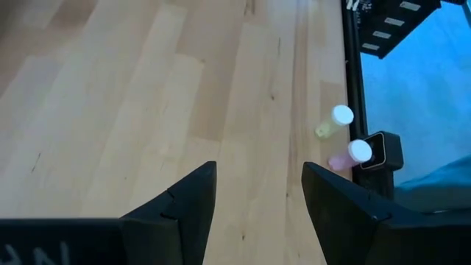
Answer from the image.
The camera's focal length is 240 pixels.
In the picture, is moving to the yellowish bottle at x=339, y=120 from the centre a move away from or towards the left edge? away from
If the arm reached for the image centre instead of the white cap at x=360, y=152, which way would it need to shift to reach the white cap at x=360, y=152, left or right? right
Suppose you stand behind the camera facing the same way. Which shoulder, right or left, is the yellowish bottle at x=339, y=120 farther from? left
